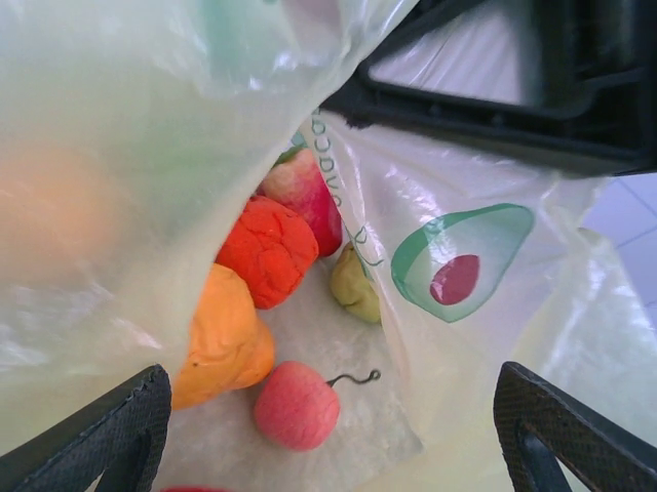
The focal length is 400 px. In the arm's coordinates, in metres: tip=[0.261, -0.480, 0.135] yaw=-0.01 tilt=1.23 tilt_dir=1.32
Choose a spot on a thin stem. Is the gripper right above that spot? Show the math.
Thin stem: pixel (356, 380)
Where the gripper would land: (174, 470)
Error right in the picture ≈ 0.101 m
Error up in the picture ≈ 0.061 m
Picture right, in the arm's axes = (cos(yaw), sin(yaw)) = (cos(-0.01), sin(-0.01)) = (1.000, -0.010)
Picture up, in the arm's axes = (-sin(yaw), cos(yaw)) = (0.010, 1.000)
Move = error right × picture right + error up × picture up = 0.101 × (1.000, -0.010) + 0.061 × (0.010, 1.000) = (0.102, 0.060) m
New position = tip + move = (0.261, -0.480) + (0.102, 0.060) = (0.363, -0.420) m
Distance to move = √(0.102² + 0.060²) = 0.118 m
Lined up (within 0.02 m)? 0.118 ≥ 0.02, so no
